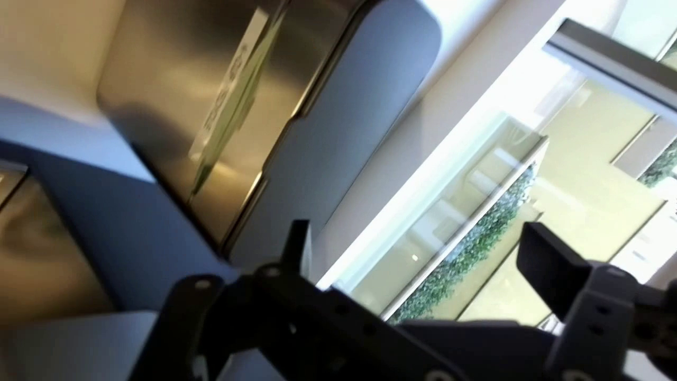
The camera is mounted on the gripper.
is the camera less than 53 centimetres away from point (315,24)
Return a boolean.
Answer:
true
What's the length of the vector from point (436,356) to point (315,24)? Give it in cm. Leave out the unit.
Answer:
20.3
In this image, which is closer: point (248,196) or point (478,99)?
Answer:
point (248,196)
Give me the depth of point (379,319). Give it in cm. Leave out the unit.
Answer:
8.8
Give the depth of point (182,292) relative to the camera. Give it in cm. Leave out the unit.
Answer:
10.3
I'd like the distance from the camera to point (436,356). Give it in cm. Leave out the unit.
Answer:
7.4
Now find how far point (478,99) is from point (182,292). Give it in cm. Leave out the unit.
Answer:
83.6
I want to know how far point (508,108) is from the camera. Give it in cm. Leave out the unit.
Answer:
106.6
